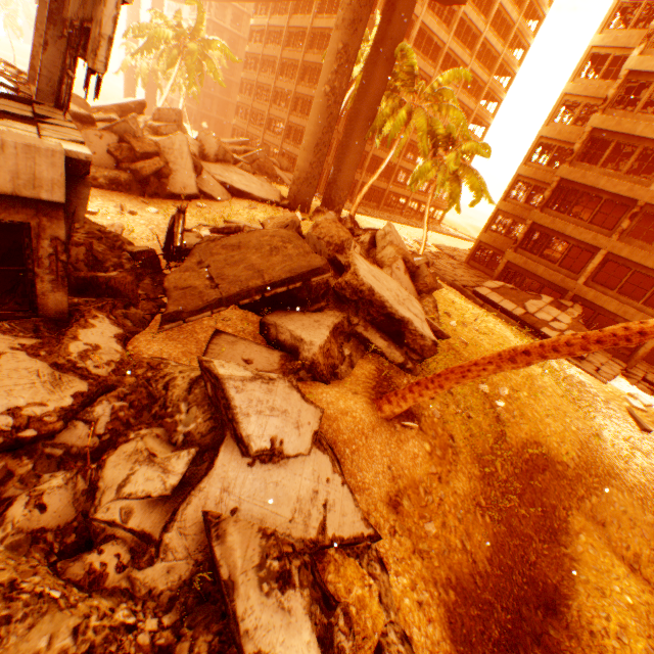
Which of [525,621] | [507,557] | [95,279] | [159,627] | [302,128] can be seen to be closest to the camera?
[159,627]

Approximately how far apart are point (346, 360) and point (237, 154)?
1048 inches

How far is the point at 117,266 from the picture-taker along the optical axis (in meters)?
7.84

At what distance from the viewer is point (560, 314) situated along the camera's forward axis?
20422mm

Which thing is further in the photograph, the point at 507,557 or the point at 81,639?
the point at 507,557

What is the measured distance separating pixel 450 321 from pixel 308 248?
8.41m

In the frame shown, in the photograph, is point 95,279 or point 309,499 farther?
point 95,279

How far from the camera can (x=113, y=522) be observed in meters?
3.58

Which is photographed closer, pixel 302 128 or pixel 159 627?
pixel 159 627

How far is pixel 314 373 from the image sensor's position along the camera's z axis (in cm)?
698

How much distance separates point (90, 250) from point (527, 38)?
56222mm

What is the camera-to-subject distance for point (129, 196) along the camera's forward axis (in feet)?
44.3

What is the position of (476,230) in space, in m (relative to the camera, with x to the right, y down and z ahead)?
(36.17, -23.33, 79.00)

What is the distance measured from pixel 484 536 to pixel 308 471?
217 inches

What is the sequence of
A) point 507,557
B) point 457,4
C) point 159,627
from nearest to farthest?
point 159,627, point 507,557, point 457,4

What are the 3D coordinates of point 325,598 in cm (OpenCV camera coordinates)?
(-2, 324, 390)

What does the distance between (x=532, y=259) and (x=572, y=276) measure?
2.75 meters

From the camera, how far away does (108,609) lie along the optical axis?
288cm

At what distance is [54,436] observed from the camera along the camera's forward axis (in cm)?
409

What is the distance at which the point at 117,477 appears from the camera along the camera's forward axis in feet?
12.5

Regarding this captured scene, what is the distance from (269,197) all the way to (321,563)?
19672 mm

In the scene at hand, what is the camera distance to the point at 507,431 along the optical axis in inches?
375

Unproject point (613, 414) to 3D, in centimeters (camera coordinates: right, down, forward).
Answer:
(1287, 392, 1469)
